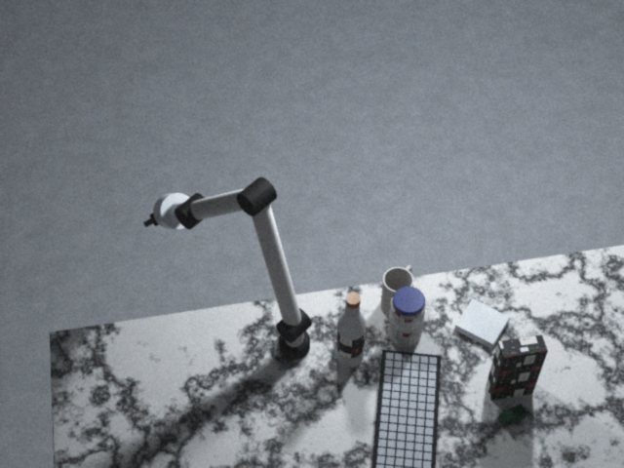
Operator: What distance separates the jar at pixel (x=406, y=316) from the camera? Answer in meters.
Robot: approximately 2.21 m
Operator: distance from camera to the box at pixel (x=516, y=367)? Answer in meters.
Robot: approximately 2.12 m
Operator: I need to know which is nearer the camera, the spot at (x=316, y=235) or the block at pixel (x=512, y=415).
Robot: the block at pixel (x=512, y=415)
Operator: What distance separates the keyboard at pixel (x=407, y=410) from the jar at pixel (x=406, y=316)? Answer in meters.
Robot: approximately 0.20 m
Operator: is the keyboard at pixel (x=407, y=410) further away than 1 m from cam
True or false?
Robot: true
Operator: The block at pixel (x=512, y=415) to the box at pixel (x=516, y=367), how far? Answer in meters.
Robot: approximately 0.12 m
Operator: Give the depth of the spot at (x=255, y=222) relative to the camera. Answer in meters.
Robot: approximately 2.00 m
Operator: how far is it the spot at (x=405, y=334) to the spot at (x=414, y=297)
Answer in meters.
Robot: approximately 0.10 m
